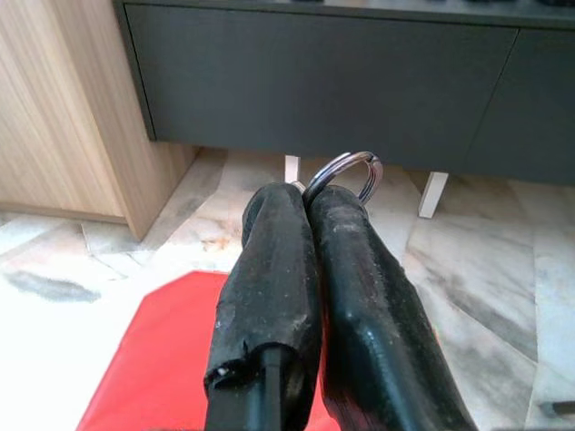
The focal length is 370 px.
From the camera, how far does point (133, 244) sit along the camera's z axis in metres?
0.977

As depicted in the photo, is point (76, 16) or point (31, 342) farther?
point (31, 342)

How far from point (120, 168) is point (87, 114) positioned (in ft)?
0.479

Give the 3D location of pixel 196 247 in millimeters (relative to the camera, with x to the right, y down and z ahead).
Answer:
(-246, 85, 977)

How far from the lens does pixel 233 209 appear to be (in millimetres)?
1093

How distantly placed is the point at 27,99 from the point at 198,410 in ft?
2.510

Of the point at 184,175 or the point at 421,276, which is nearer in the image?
the point at 421,276

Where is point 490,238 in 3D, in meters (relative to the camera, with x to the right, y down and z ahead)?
(0.555, 0.062, 1.004)

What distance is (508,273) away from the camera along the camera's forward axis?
916 mm

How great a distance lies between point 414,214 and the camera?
1076mm

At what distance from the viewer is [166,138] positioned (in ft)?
3.092

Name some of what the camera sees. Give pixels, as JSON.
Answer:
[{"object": "silver key ring", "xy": [345, 165]}]

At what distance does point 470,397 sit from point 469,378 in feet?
0.120

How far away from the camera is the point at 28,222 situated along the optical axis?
40.62 inches

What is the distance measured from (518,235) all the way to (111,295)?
1.073m

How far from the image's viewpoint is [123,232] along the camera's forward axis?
101.0cm

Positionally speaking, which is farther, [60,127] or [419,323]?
[60,127]

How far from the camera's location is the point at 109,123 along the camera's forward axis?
0.786 meters
